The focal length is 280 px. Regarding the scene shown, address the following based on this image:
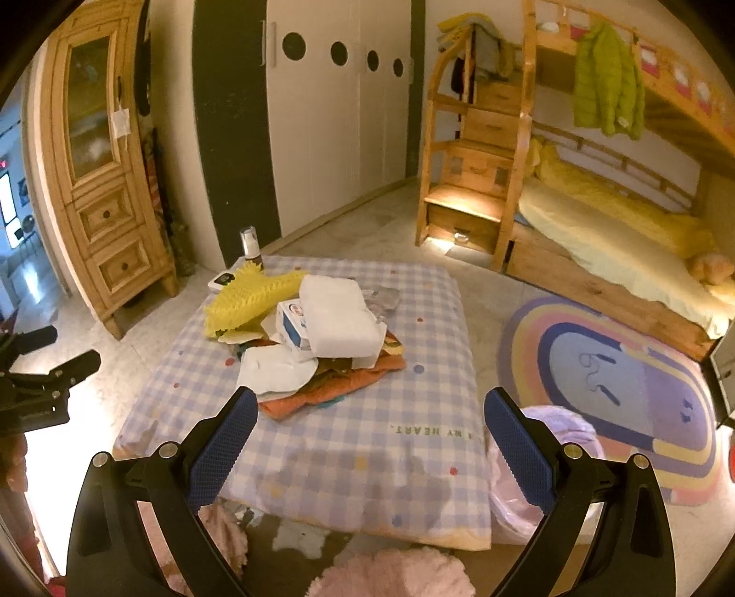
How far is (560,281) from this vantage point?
3.759 ft

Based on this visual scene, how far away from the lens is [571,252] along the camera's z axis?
1.024 meters

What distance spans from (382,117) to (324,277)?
200.0 cm

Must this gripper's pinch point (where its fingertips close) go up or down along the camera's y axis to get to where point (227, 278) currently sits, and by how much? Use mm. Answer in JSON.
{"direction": "up", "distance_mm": 103}

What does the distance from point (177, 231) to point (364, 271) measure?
48.25 inches

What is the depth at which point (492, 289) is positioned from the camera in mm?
1221

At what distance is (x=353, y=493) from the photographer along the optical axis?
0.236 metres

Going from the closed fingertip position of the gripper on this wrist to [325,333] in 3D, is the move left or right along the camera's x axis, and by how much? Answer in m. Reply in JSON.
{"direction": "left", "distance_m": 0.045}

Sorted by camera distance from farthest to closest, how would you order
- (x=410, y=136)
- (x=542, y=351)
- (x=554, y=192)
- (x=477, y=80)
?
(x=410, y=136)
(x=477, y=80)
(x=554, y=192)
(x=542, y=351)

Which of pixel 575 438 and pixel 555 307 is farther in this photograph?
pixel 555 307

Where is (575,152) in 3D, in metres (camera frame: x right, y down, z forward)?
(1.746, -1.374, 1.660)

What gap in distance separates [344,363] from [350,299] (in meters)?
0.075

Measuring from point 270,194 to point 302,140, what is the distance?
0.347 metres

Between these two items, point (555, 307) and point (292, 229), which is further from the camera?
point (292, 229)

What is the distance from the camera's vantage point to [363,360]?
1.084 feet

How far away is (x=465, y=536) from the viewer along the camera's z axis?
0.659 ft

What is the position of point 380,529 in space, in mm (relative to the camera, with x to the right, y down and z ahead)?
(9, 202, 207)

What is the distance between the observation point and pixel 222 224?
3.579 feet

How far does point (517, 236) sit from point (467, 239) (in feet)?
1.121

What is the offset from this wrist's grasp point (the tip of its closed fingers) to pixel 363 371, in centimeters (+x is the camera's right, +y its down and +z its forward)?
(-1.1, 3.4, 20.5)

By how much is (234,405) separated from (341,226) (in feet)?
5.687

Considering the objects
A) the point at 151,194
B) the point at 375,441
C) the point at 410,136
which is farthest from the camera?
the point at 410,136

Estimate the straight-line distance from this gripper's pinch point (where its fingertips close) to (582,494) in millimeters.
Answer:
99

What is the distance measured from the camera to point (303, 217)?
154.1 cm

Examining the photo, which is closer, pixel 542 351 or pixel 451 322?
pixel 451 322

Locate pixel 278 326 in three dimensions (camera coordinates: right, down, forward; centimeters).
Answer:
(-11.1, 1.7, 32.5)

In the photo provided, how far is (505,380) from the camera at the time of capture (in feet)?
2.751
